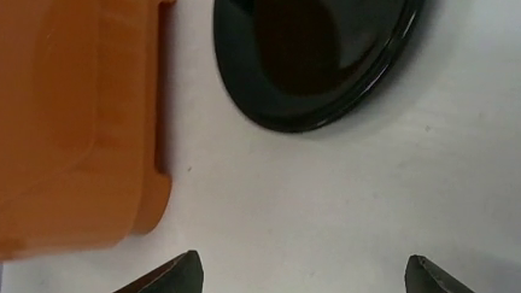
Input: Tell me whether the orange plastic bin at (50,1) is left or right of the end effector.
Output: left
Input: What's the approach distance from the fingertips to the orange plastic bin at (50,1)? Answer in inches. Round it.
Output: 7
